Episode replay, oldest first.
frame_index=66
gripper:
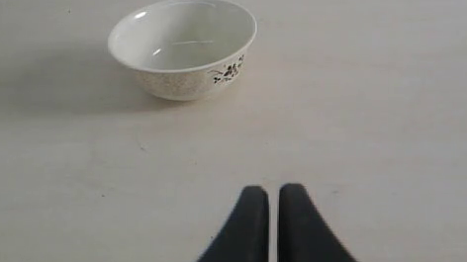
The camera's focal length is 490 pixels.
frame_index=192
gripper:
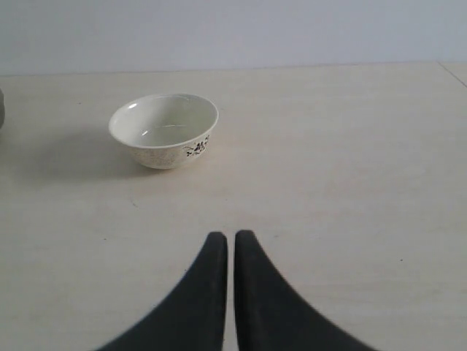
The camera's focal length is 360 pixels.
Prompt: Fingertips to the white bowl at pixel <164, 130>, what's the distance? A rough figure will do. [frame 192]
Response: 37 cm

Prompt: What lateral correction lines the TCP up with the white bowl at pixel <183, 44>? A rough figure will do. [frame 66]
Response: Left 8 cm

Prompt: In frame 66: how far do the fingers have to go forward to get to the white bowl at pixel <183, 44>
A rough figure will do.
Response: 36 cm

